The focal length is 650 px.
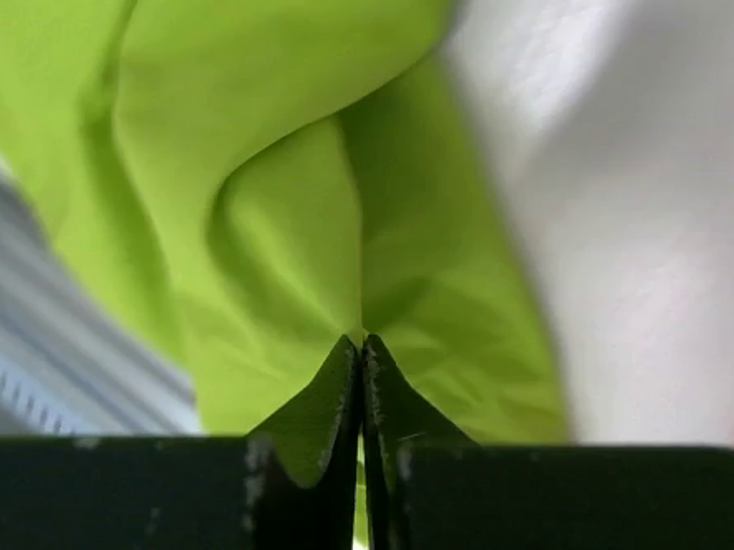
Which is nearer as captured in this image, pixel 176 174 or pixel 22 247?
pixel 176 174

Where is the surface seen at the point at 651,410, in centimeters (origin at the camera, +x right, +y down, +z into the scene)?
(9.4, 4.4, 21.4)

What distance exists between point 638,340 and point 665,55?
0.289ft

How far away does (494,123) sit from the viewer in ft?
0.624

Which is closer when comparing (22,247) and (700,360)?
(700,360)

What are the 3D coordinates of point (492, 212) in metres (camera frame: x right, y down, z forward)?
(0.039, -0.019, 0.199)

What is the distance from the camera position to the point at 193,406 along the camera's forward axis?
1.071ft

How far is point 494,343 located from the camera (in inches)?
8.23

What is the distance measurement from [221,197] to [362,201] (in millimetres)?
48

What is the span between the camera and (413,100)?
195mm

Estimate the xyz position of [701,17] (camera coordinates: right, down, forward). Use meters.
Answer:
(0.081, -0.062, 0.154)

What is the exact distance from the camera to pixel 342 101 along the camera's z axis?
196mm

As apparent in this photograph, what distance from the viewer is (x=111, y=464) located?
1.45 inches

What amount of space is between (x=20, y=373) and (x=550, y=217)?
33.7cm

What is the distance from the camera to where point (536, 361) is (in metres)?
0.213

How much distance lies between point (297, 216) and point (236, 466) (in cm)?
17.1

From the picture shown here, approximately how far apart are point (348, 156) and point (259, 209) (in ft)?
0.109

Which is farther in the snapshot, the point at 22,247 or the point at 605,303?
the point at 22,247

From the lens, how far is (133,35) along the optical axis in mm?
222

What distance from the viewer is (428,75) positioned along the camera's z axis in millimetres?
192
